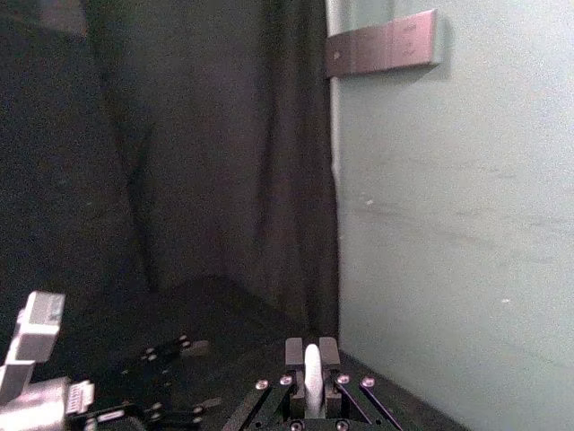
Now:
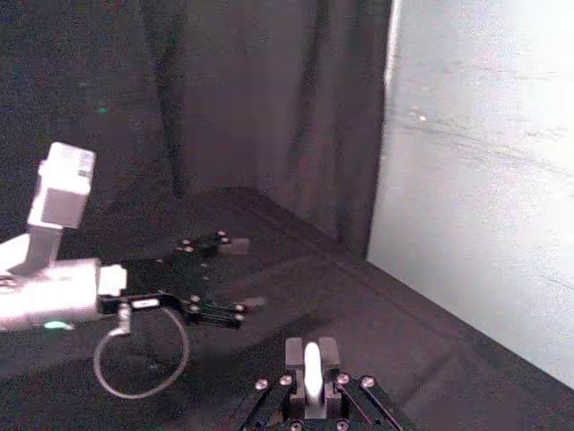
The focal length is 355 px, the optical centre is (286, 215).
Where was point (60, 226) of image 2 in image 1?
[33, 361]
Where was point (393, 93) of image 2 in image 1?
[342, 182]
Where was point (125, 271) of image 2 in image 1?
[92, 386]
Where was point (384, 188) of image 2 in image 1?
[346, 264]
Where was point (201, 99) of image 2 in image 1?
[169, 201]
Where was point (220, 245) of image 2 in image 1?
[181, 350]
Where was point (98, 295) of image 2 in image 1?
[66, 414]
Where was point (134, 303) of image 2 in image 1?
[99, 417]
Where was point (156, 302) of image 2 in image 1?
[121, 413]
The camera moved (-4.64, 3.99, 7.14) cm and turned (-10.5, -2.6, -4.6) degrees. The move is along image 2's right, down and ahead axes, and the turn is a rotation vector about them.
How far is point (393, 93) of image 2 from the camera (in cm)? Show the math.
Same point in image 1: (342, 182)
Lens distortion: small
With the camera's turn undone = (342, 182) rotated by (10.5, 2.6, 4.6) degrees = (366, 120)
Disparity in x = 366 - 393 = -27 px
Pixels from centre = 366 - 286 = 80 px
Depth = (focal length * move right - pixels from centre * move ahead) / disparity = (355 * (-4.64) - 80 * 7.14) / (-27) = (-1647.2 - 571.2) / (-27) = -2218.4 / (-27) = 82.2 cm
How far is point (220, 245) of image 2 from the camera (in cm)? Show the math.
Same point in image 1: (181, 350)
Lens distortion: small
With the camera's turn undone = (181, 350) rotated by (10.5, 2.6, 4.6) degrees = (196, 271)
Disparity in y = 271 - 245 = 26 px
Pixels from centre = 271 - 215 = 56 px
Depth = (focal length * move down - pixels from centre * move ahead) / disparity = (355 * 3.99 - 56 * 7.14) / 26 = (1416.45 - 399.84) / 26 = 1016.61 / 26 = 39.1 cm
